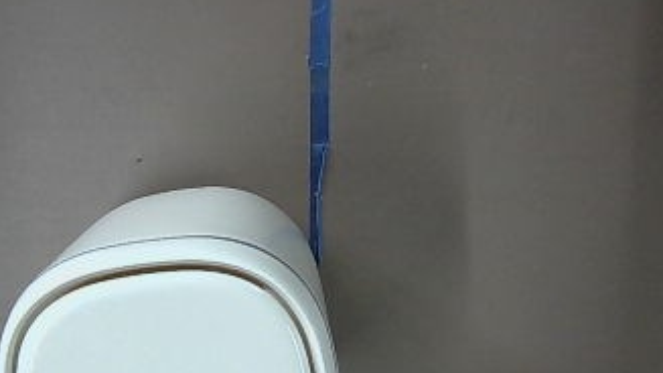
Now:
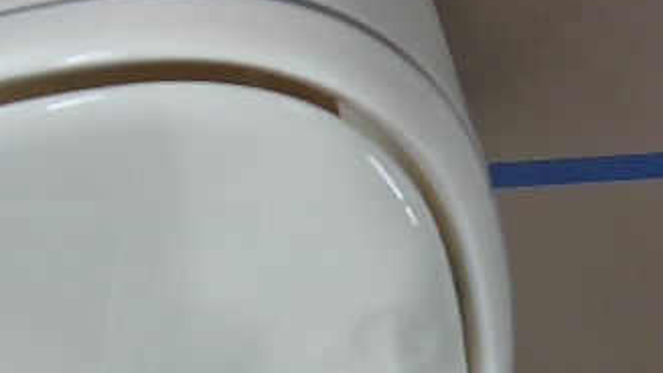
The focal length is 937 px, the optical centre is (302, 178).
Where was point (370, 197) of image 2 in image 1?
[275, 327]
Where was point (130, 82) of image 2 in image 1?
[185, 271]
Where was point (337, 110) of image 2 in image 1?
[265, 288]
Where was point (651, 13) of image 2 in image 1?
[443, 296]
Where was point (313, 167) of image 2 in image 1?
[253, 311]
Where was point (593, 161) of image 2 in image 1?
out of view
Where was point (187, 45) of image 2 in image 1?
[209, 258]
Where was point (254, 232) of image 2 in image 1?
[226, 340]
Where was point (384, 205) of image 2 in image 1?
[281, 331]
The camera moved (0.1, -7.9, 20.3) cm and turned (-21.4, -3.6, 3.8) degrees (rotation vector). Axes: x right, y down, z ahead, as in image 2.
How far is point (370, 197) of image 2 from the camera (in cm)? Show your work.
Match in image 1: (275, 327)
Lens distortion: small
Without the rotation = (275, 327) rotated by (21.4, 3.6, -3.8) degrees = (333, -28)
Shift in y = -28 - 197 = -225 px
Pixels from centre = -28 - 178 = -206 px
Depth = (focal length * move down - pixels from centre * move ahead) / shift = (937 * (-7.9) - (-206) * 20.3) / (-225) = (-7402.3 - (-4181.8)) / (-225) = -3220.5 / (-225) = 14.3 cm
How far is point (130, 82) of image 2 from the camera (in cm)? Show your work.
Match in image 1: (185, 271)
Lens distortion: small
Without the rotation = (185, 271) rotated by (21.4, 3.6, -3.8) degrees = (237, -79)
Shift in y = -79 - 82 = -161 px
Pixels from centre = -79 - 178 = -257 px
Depth = (focal length * move down - pixels from centre * move ahead) / shift = (937 * (-7.9) - (-257) * 20.3) / (-161) = (-7402.3 - (-5217.1)) / (-161) = -2185.2 / (-161) = 13.6 cm
